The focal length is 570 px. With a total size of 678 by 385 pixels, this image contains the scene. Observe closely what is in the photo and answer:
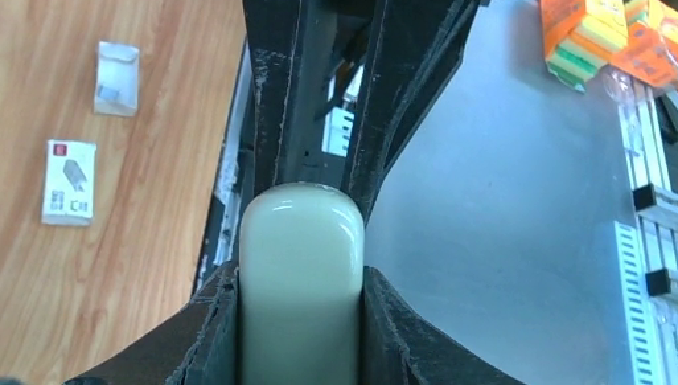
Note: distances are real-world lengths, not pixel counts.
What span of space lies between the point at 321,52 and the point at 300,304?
71mm

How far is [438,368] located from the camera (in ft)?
0.274

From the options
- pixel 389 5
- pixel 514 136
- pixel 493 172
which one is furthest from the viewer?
pixel 514 136

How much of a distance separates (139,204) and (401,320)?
336mm

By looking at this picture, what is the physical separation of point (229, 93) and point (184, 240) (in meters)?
0.137

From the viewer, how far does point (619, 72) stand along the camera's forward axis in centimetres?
80.9

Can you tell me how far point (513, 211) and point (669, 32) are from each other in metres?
0.360

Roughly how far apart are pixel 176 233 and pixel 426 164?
25.6 cm

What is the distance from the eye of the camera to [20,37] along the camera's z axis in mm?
403

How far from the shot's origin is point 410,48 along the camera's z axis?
0.125m

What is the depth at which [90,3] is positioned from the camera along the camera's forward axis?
1.451 ft

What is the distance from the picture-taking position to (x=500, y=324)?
529mm

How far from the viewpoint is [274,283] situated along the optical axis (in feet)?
0.391

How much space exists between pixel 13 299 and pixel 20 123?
0.122m

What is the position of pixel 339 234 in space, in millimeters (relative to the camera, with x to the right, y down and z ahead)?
(0, 9, 120)

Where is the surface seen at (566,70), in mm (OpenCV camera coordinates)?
(282, -151, 732)

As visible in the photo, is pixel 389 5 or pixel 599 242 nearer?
pixel 389 5

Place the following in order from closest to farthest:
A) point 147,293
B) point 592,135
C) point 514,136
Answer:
point 147,293 < point 514,136 < point 592,135

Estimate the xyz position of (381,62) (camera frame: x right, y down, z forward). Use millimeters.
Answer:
(9, -28, 127)

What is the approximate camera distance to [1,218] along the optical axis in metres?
0.353

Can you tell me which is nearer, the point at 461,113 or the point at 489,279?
the point at 489,279

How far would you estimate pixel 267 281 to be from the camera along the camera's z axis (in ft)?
0.392

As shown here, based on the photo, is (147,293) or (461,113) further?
(461,113)
